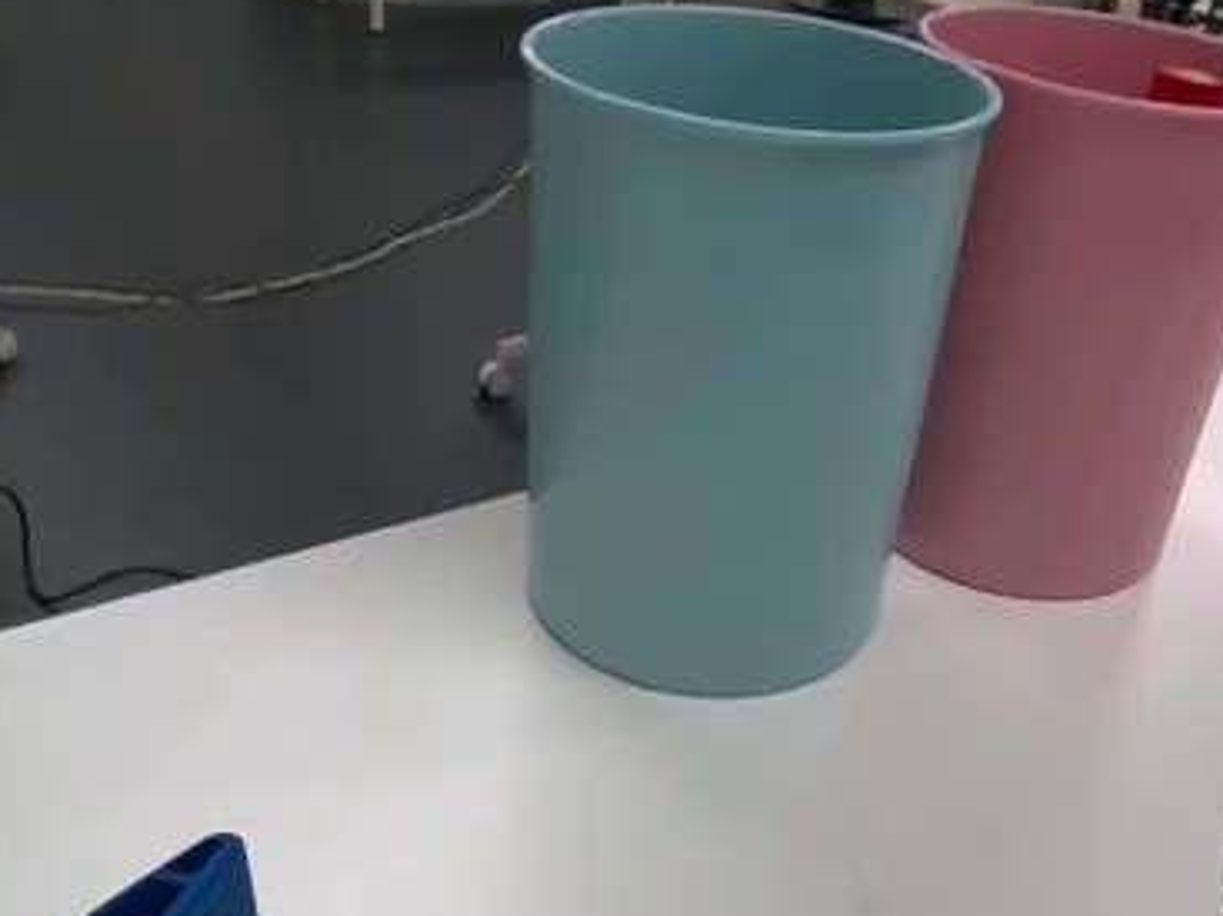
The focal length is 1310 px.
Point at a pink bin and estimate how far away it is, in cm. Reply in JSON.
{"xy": [1098, 291], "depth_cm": 49.5}
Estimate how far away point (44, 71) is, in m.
3.727
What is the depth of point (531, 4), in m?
5.029
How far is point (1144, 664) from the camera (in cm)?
54.6
